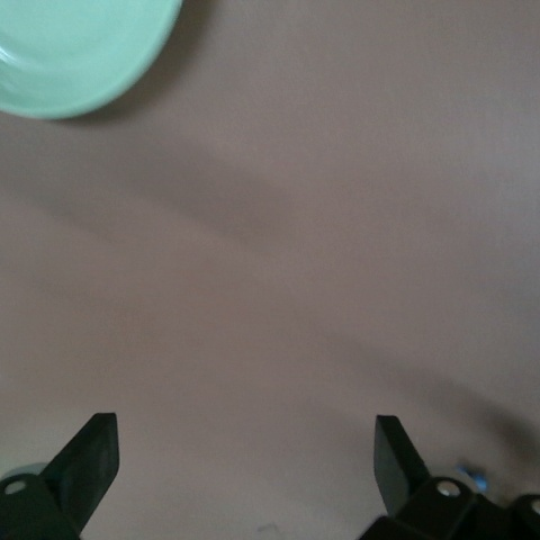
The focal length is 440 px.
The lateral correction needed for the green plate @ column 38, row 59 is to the left.
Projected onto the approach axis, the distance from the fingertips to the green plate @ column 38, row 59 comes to 118 mm.
